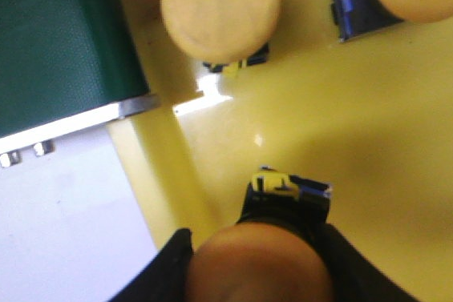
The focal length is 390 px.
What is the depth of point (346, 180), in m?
0.213
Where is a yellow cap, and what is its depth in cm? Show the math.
Position in the image: (220, 11)
Edge pixels: (162, 15), (278, 15)
Span in the image = 278 - 162 = 116 px
Real span ≈ 3.8 cm
Distance = focal length * real span / span in the image = 390 * 3.8 / 116 = 12.8 cm
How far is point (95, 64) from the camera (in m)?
0.138
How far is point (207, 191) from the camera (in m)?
0.213
